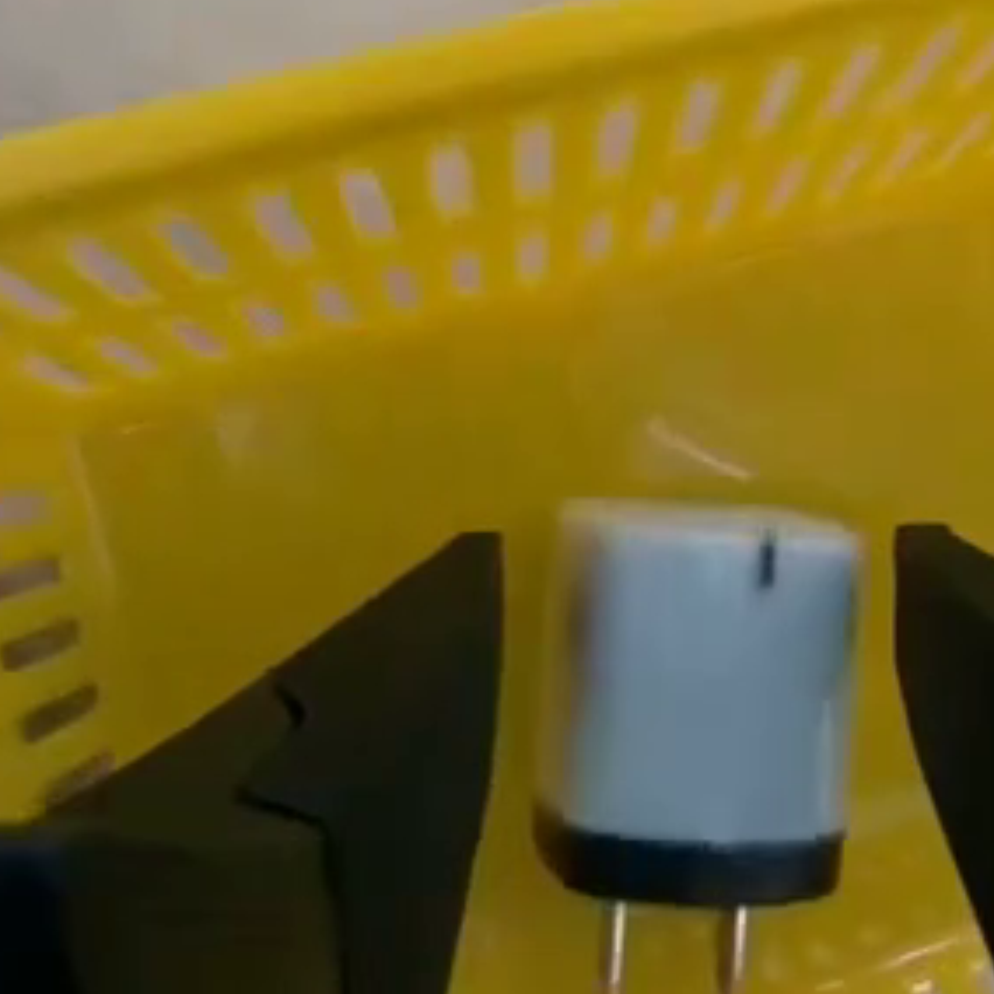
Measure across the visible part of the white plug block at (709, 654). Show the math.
Physical size ≈ 3.4 cm
Edge pixels: (683, 906), (724, 513)
Apparent size = √((724 - 683)² + (906 - 513)²) = 395 px
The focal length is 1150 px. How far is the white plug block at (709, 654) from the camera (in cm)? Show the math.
Depth = focal length × physical size / apparent size = 1150 × 3.4 / 395 = 9.9 cm
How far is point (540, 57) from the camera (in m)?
0.079
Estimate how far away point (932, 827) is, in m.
0.138
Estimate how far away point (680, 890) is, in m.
0.097
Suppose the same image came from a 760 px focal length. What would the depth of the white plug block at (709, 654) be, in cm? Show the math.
Depth = focal length × physical size / apparent size = 760 × 3.4 / 395 = 6.5 cm
